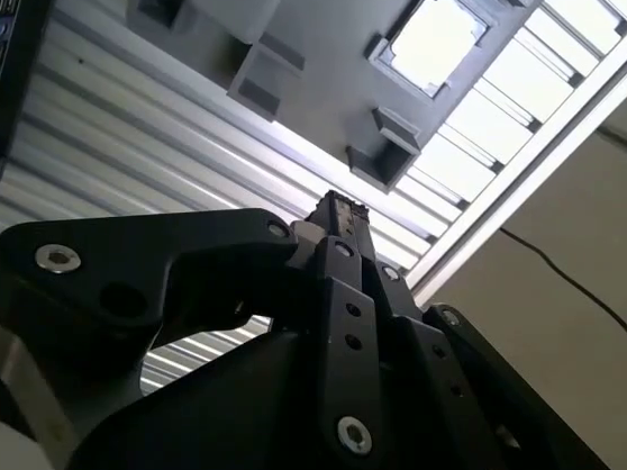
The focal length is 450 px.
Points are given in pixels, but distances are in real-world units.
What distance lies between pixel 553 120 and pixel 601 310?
4.709 ft

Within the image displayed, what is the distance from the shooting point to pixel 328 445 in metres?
0.060

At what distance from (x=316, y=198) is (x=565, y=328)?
1.502m

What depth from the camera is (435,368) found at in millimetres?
87

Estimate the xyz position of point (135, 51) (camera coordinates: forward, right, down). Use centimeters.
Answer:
(30.0, -12.0, -12.4)

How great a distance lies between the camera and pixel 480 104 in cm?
31.7

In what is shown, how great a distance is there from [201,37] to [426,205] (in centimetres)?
20.8

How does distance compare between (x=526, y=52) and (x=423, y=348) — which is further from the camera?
(x=526, y=52)

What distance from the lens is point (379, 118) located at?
300 millimetres

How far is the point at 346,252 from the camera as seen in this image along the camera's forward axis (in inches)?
4.75

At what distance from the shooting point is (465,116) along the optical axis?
322mm

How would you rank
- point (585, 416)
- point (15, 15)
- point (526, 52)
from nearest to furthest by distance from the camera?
1. point (15, 15)
2. point (526, 52)
3. point (585, 416)

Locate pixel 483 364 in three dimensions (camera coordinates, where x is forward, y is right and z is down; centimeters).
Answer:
(10.3, 4.0, 3.0)

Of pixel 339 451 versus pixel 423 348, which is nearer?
pixel 339 451

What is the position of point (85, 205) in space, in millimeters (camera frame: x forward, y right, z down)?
(362, -184, -24)

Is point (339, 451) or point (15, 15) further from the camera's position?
point (15, 15)

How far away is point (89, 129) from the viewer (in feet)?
1.079

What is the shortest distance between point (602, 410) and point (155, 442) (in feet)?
7.319

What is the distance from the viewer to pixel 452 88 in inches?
11.93

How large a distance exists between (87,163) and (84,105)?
0.046 meters

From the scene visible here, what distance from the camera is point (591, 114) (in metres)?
0.318

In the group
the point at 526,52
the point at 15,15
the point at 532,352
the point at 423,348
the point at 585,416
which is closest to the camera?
the point at 423,348

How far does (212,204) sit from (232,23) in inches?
8.44
